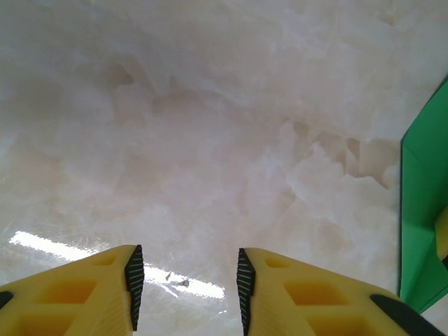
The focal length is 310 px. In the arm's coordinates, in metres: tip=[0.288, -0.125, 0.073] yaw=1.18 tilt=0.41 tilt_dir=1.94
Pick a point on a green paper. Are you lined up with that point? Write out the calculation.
Green paper: pixel (425, 148)
Going straight down, the gripper lands at: (152, 197)
Gap right in the image ≈ 0.168 m
Gap up in the image ≈ 0.017 m
Image right, in the arm's axes = (cos(yaw), sin(yaw)) = (cos(1.18), sin(1.18)) = (0.381, 0.925)
Image up, in the arm's axes = (-sin(yaw), cos(yaw)) = (-0.925, 0.381)
Move = gap right × image right + gap up × image up = 0.168 × (0.381, 0.925) + 0.017 × (-0.925, 0.381) = (0.048, 0.162) m
New position = tip + move = (0.288, -0.125) + (0.048, 0.162) = (0.336, 0.037) m
Length of the move = √(0.048² + 0.162²) = 0.169 m
Lined up (within 0.02 m)? 0.169 ≥ 0.02, so no
